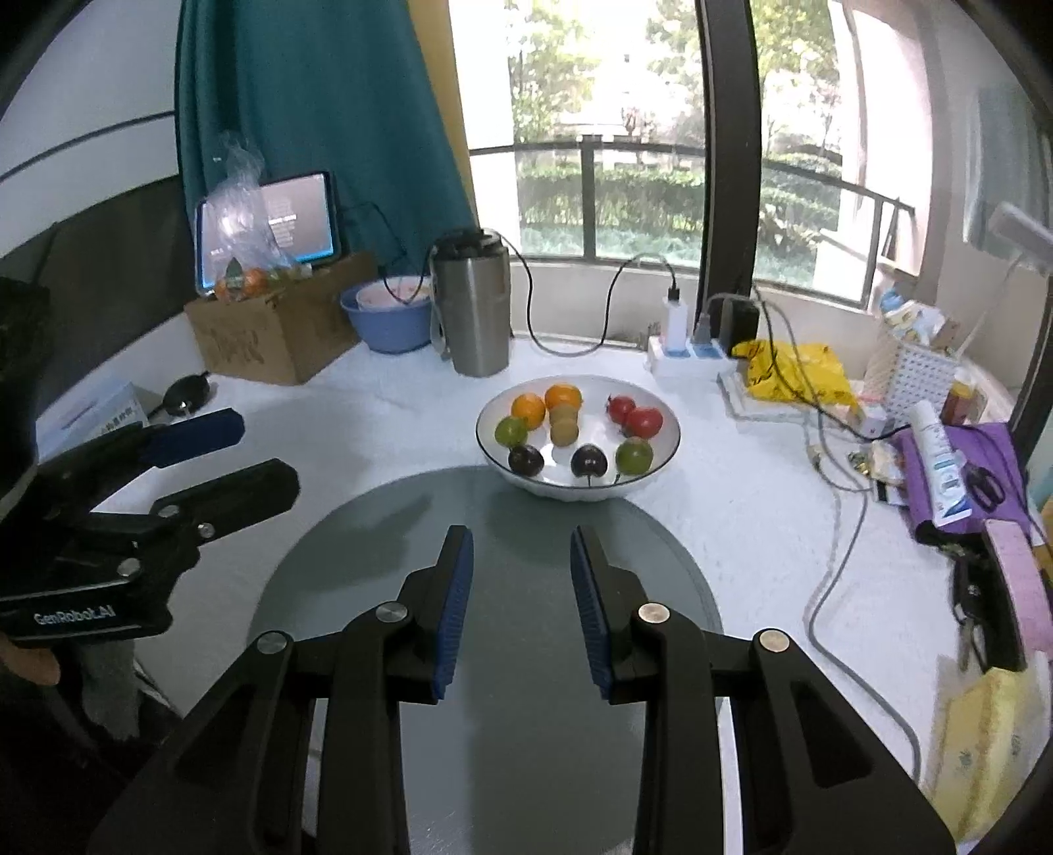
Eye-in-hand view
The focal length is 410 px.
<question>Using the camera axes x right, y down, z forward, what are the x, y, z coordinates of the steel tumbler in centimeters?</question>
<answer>-5.6, -13.8, 44.0</answer>
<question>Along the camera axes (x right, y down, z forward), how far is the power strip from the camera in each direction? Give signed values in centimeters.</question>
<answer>20.2, -8.5, 45.5</answer>
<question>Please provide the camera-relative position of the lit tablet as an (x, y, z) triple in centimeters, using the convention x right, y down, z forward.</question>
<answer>-39.6, -33.3, 49.8</answer>
